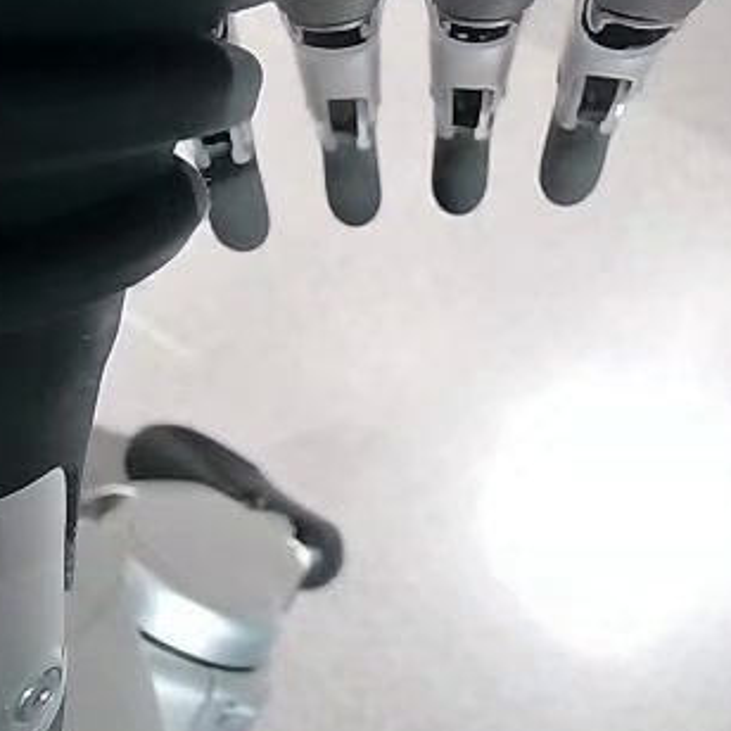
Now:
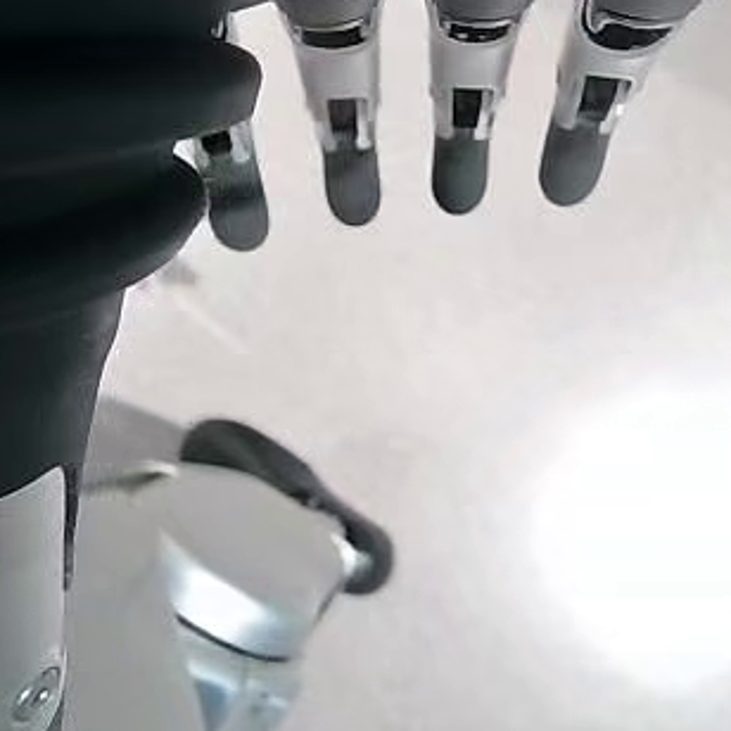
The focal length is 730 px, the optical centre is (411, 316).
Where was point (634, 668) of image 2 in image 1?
[575, 642]
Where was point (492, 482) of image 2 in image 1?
[437, 474]
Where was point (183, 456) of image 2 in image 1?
[131, 469]
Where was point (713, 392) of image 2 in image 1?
[641, 379]
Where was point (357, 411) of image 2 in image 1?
[303, 411]
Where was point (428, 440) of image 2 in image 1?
[374, 436]
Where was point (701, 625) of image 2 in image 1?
[635, 598]
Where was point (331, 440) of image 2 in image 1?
[278, 440]
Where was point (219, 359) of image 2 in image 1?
[164, 365]
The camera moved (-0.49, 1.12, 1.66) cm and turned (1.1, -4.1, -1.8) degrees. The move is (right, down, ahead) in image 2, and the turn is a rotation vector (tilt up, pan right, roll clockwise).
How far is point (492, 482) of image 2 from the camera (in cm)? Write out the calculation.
Same point in image 1: (437, 474)
Lens distortion: small
With the camera's turn undone = (437, 474) rotated by (-1.1, 4.1, 1.8) degrees = (484, 491)
Disparity in y = 491 - 482 = 9 px, too small to triangulate
Depth by eye ≈ 56.7 cm
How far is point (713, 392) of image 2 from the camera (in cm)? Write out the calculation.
Same point in image 1: (641, 379)
Lens distortion: small
With the camera's turn undone = (641, 379) rotated by (-1.1, 4.1, 1.8) degrees = (698, 403)
Disparity in x = 698 - 713 = -15 px
Pixels from centre = 698 - 411 = 287 px
Depth = (focal length × move right - pixels from centre × move ahead) / disparity = (730 × (-0.49) - 287 × 1.66) / (-15) = (-357.7 - 476.42) / (-15) = -834.12 / (-15) = 55.6 cm
